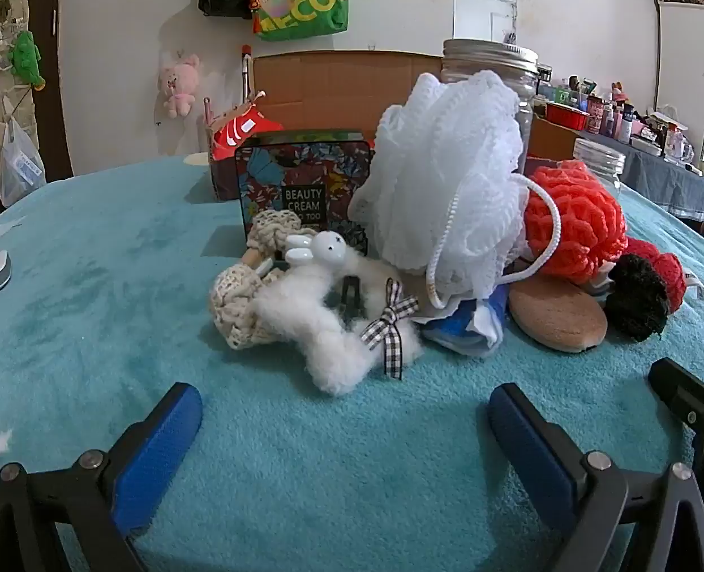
Operator: How far apart, point to point, are the tan round sponge at (556, 317) and the teal blanket at (117, 257)?
Robot: My estimate is 25.6cm.
Operator: distance from camera to the white fluffy rabbit clip at (316, 308)?
Robot: It's roughly 11.5cm from the lens.
Operator: For this image, determine the depth of the teal blanket at (117, 257).
Robot: Approximately 19.3cm.
Operator: please estimate depth for the floral tin at (304, 178)
Robot: Somewhere near 16.8cm.
Operator: What depth does the camera see the tan round sponge at (556, 317) at?
Robot: It's 13.6cm away.
